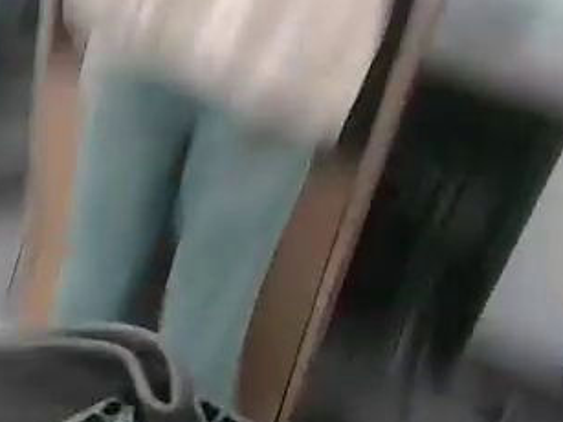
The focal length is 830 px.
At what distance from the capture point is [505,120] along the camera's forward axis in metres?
1.519

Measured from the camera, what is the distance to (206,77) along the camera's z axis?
0.993 m

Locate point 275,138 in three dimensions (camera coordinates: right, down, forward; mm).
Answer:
(-7, -92, 1070)

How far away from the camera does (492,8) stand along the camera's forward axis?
158.8 centimetres

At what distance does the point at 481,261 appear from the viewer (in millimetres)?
1678

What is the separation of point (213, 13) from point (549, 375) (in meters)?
1.174

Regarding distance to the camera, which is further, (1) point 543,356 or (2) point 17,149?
(2) point 17,149

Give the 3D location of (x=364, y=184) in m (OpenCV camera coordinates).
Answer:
(0.125, -0.040, 1.292)

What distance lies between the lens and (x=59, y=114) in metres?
1.378

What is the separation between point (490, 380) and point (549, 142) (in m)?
0.513

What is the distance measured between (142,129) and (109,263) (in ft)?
0.810

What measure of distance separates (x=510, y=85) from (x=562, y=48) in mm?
116

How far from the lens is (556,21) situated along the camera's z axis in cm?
158.8

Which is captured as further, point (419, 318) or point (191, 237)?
point (419, 318)

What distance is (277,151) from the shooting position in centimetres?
108.5

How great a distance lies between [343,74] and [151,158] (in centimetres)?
31.0

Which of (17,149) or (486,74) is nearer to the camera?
(486,74)

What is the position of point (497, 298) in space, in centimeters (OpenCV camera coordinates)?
(45.3, 18.5, 178.8)

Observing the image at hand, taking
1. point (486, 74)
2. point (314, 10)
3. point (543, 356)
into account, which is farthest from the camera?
point (543, 356)

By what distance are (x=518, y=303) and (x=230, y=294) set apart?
30.86 inches

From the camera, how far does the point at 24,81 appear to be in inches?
87.34

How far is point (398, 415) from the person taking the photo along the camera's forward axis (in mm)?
1600

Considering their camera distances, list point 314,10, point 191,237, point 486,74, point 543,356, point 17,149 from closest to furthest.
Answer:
point 314,10 → point 191,237 → point 486,74 → point 543,356 → point 17,149
